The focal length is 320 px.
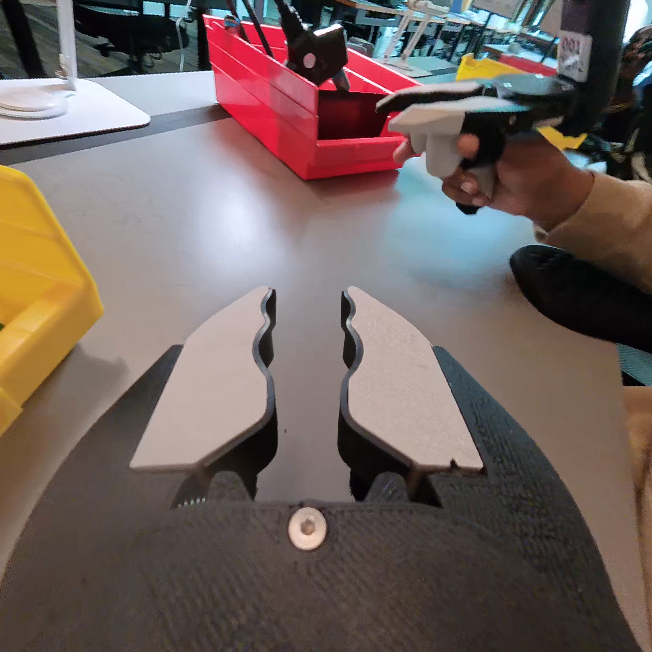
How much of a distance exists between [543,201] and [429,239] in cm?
10.9

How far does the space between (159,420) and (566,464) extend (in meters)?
0.258

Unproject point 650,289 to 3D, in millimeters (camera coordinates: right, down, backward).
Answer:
(327, -38, -337)

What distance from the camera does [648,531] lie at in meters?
0.204

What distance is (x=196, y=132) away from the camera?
0.409 m

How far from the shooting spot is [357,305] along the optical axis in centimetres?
11.3

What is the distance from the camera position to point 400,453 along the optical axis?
6.7cm

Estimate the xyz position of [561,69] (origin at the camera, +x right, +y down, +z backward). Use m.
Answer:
(0.196, -0.215, -0.265)

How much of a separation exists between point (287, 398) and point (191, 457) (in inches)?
5.50

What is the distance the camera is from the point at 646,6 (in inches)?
143.79

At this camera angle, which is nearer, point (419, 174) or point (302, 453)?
point (302, 453)

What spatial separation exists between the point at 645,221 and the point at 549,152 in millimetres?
115

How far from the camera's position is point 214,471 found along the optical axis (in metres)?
0.064

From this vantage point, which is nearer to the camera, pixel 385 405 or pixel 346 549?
pixel 346 549

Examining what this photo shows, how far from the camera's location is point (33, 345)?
0.436ft

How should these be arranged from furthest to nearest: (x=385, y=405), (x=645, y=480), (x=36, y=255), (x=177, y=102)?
(x=177, y=102), (x=645, y=480), (x=36, y=255), (x=385, y=405)

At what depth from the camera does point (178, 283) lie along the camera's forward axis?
237mm

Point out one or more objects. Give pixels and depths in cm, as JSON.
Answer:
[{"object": "grey table", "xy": [186, 221], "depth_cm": 28.6}, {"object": "switch", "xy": [318, 54], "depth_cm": 35.0}, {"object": "red bin", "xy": [267, 107], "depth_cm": 38.1}]
